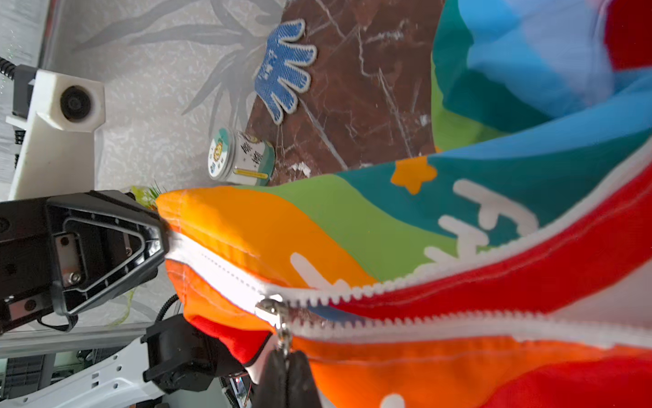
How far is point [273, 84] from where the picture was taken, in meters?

Approximately 0.529 m

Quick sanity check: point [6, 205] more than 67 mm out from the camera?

Yes

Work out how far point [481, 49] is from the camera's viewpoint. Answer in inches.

Approximately 10.1 in

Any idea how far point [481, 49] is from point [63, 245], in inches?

Approximately 12.6 in

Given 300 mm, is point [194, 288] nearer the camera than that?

Yes

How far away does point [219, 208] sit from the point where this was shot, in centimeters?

Approximately 13.4 cm

